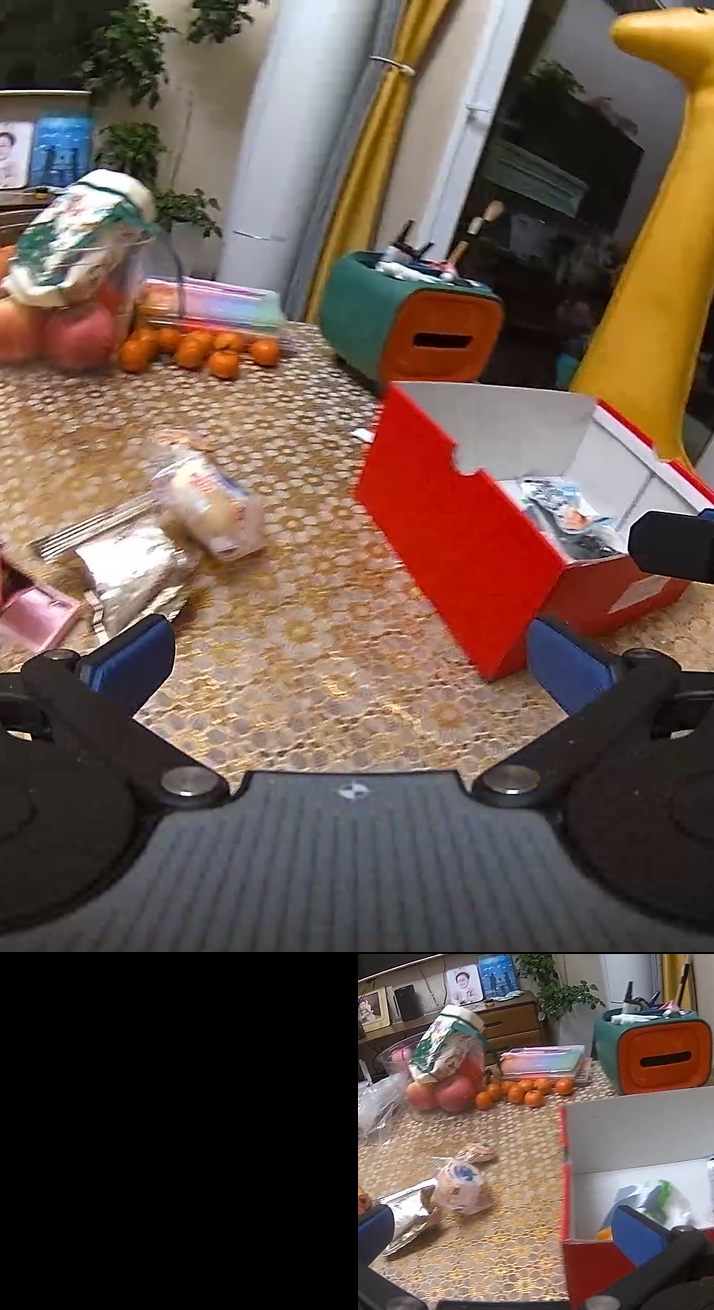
Q: which one is more distant the surface at (641, 1203) or the surface at (604, 1055)
A: The surface at (604, 1055)
Q: Taking 400 cm as the threshold, is the surface at (397, 1023) beyond it from the camera? Yes or no?
A: No
Q: I need the actual distance from the surface at (604, 1055) to the surface at (497, 989), not the on-screen one. [cm]
A: 154.7 cm
Q: I'd like the distance from the camera to the surface at (497, 989). [cm]
A: 191.9 cm
Q: Less than 20 cm from the camera: is that where the surface at (555, 1277) is? Yes or no?
A: No
Q: How far away from the viewer does the surface at (477, 1106) sit, in cm?
A: 68.9 cm
Q: depth of the surface at (396, 1177)
[cm]
A: 52.2 cm
Q: The surface at (477, 1106) is how far from the surface at (396, 1177), in cm?
A: 23.7 cm
